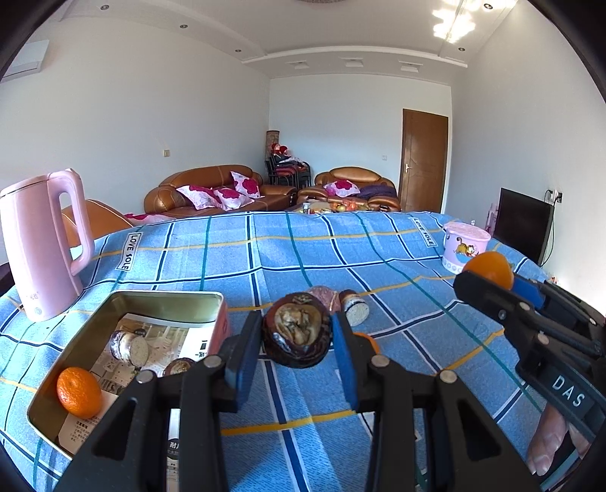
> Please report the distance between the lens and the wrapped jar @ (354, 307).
0.8 feet.
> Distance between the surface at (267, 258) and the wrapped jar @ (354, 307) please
0.6 feet.
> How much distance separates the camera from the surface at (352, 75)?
10.6 feet.
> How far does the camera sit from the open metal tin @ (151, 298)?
0.7 feet.
